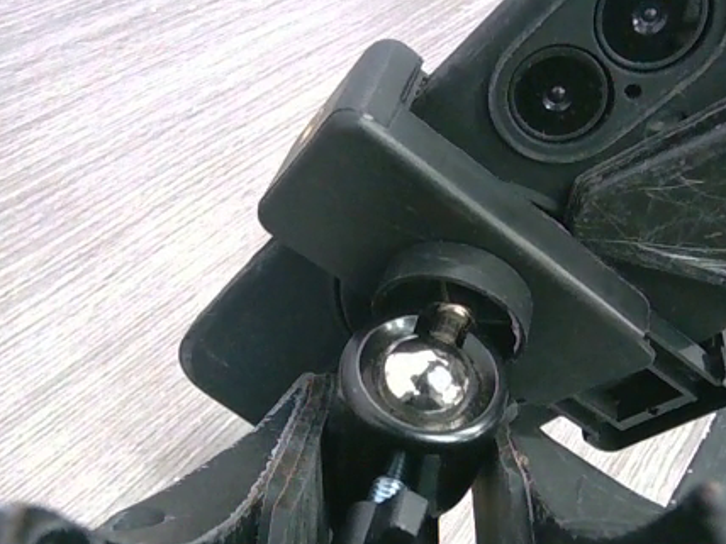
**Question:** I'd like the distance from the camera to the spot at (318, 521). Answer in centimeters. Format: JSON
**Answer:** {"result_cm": 11.3}

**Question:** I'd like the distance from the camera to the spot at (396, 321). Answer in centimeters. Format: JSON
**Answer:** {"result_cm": 10.5}

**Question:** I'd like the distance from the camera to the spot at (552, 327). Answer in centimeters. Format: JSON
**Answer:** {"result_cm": 11.4}

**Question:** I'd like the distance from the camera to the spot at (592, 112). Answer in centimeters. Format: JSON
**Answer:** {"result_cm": 10.6}

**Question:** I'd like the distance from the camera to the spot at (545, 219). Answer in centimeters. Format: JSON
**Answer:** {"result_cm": 11.2}

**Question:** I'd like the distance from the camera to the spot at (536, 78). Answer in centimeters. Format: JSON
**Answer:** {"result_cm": 10.5}

